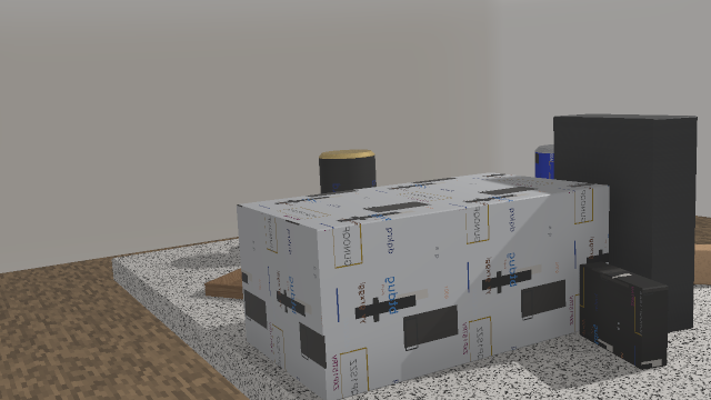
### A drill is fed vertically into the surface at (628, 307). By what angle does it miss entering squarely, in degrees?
~90°.

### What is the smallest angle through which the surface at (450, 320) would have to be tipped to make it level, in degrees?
~90°.

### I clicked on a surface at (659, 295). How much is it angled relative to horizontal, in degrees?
~90°.

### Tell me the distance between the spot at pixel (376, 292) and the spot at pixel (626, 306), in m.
~0.171 metres.

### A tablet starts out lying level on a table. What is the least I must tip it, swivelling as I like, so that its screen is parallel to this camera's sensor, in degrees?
~81°.

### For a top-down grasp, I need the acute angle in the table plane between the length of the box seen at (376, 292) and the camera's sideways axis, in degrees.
~30°.

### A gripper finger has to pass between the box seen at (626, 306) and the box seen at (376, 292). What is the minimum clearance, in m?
~0.006 metres.

